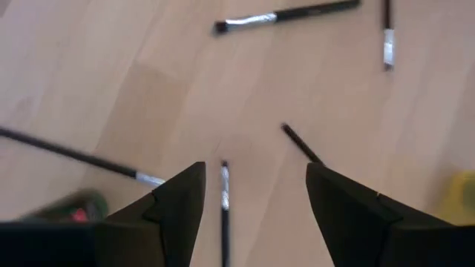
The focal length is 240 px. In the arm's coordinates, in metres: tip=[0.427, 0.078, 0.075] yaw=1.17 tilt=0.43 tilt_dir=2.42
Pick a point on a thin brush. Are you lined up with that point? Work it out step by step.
Thin brush: at (224, 200)
Going straight down, the gripper lands at: (234, 159)
Error right in the picture ≈ -0.008 m
Error up in the picture ≈ -0.032 m
Picture right, in the arm's axes = (cos(yaw), sin(yaw)) = (cos(1.17), sin(1.17)) = (0.390, 0.921)
Picture up, in the arm's axes = (-sin(yaw), cos(yaw)) = (-0.921, 0.390)
Move = error right × picture right + error up × picture up = -0.008 × (0.390, 0.921) + (-0.032) × (-0.921, 0.390) = (0.026, -0.020) m
Target = tip + move = (0.427, 0.078) + (0.026, -0.020) = (0.453, 0.058) m
Distance to move = √(0.026² + (-0.020)²) = 0.033 m
Lined up (within 0.02 m)? 0.033 ≥ 0.02, so no
